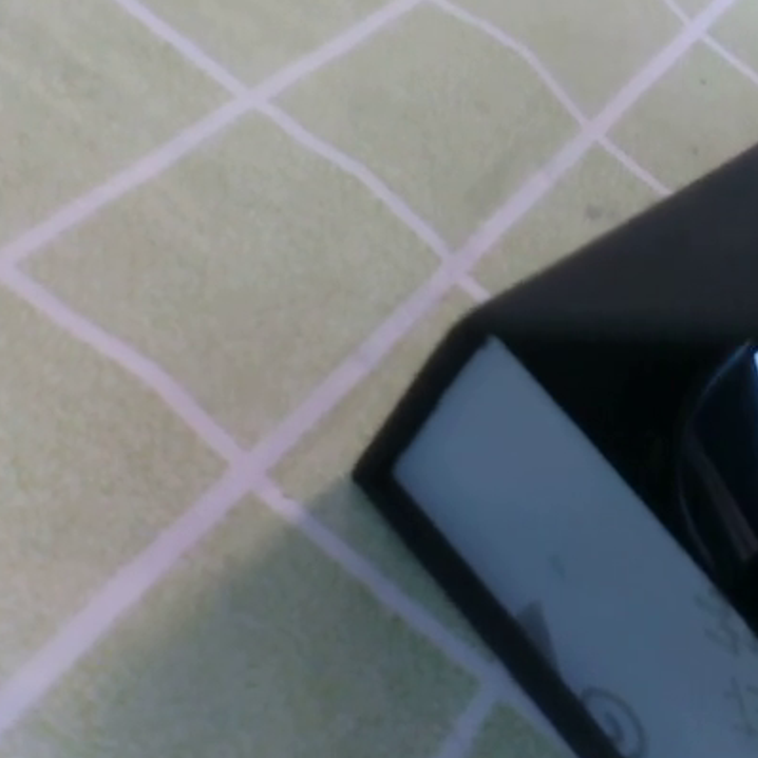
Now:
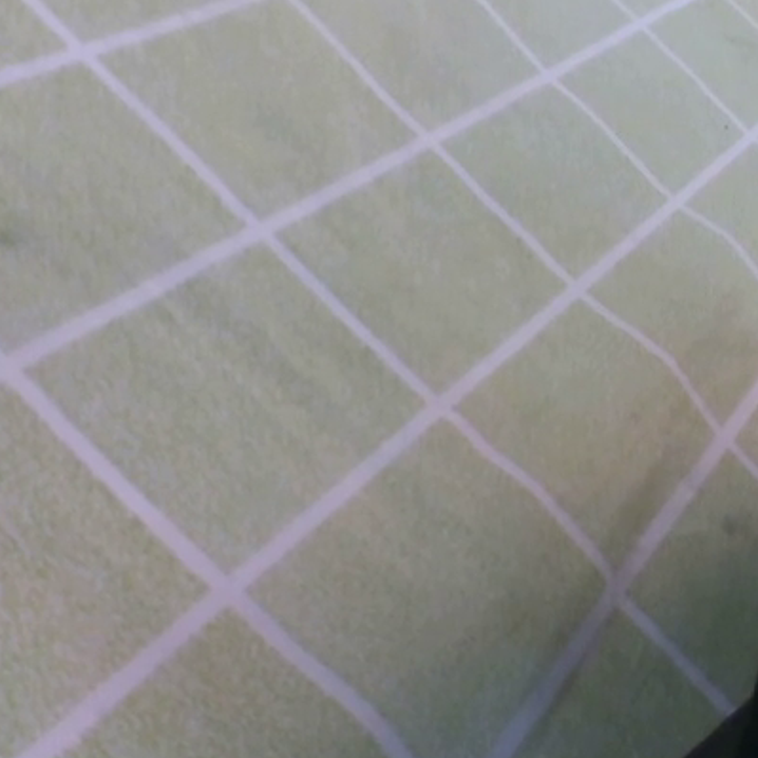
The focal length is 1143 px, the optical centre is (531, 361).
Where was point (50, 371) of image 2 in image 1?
out of view
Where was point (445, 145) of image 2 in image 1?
out of view
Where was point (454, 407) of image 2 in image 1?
[269, 99]
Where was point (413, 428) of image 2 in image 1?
[217, 118]
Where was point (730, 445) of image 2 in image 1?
[599, 138]
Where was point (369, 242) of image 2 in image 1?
out of view
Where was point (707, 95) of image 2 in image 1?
out of view
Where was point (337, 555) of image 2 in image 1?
[123, 233]
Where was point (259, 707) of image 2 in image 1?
[27, 366]
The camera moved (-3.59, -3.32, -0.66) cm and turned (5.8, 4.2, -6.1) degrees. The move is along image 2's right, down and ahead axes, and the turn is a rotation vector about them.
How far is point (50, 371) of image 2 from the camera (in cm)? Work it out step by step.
Same point in image 1: out of view, so can't triangulate
Estimated depth ≈ 14.5 cm
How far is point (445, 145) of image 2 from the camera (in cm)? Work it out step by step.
Same point in image 1: out of view, so can't triangulate
Estimated depth ≈ 21.3 cm
